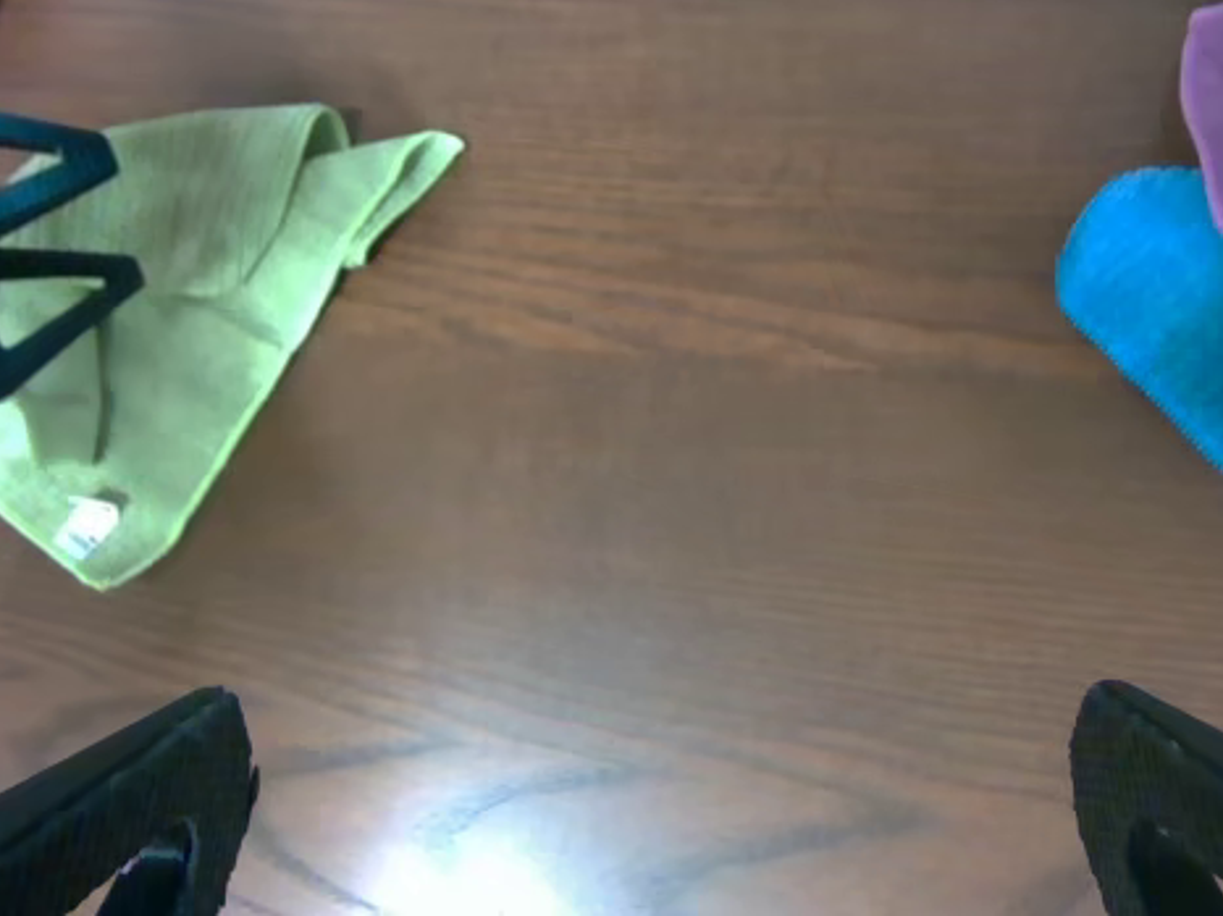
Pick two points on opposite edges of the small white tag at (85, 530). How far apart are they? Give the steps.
True span ~ 3.2 cm
Endpoints: (72, 557), (101, 499)
Apparent span = sqrt((101 - 72)**2 + (557 - 499)**2) = 65 px
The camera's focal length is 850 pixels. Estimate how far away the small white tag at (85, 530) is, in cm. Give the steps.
Distance = focal length * true span / apparent span = 850 * 3.2 / 65 = 41.8 cm
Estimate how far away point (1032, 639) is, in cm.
33.6
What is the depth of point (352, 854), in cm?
36.3
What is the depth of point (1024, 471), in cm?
35.2
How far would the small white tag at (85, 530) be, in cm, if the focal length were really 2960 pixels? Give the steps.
Distance = focal length * true span / apparent span = 2960 * 3.2 / 65 = 145.7 cm
